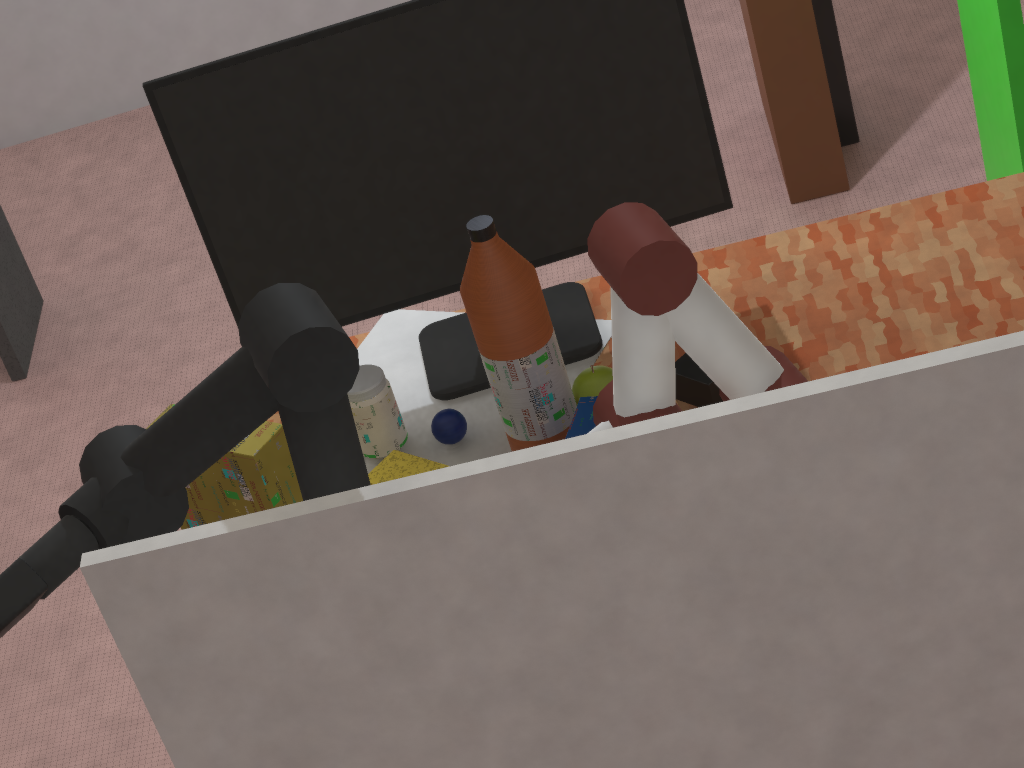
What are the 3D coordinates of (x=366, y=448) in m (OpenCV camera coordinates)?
(-0.173, 0.077, 2.773)

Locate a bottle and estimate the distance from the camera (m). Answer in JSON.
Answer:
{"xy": [515, 340], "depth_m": 2.585}

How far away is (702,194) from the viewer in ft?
9.290

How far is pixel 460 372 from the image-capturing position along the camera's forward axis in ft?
9.417

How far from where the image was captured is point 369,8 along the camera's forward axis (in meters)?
5.726

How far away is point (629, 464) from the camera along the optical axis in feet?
6.697

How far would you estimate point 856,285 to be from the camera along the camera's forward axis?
2824 mm

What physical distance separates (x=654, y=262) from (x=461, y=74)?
0.598 metres

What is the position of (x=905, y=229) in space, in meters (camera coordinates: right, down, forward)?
(0.487, -0.191, 2.894)

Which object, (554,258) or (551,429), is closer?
(551,429)

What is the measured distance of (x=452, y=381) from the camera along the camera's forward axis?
2859 millimetres

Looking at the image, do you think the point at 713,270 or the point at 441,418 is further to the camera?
the point at 713,270

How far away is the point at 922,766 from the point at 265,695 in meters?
0.639

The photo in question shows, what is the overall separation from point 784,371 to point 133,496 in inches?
25.76

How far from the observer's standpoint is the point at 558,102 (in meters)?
2.736

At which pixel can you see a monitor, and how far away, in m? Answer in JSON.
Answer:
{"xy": [438, 146], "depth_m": 2.744}

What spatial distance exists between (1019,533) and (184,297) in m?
3.123

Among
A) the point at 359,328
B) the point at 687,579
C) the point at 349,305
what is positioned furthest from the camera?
the point at 359,328

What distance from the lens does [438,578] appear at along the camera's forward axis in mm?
2105
